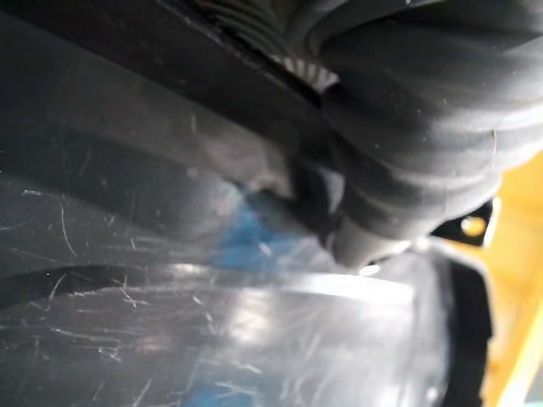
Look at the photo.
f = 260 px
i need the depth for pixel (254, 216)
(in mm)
about 111 mm
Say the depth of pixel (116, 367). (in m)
about 0.093 m
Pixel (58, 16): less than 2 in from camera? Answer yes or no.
no
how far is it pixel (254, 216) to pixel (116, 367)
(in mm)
about 74 mm
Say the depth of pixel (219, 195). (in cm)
about 10.5 cm
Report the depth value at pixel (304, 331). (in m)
about 0.126 m
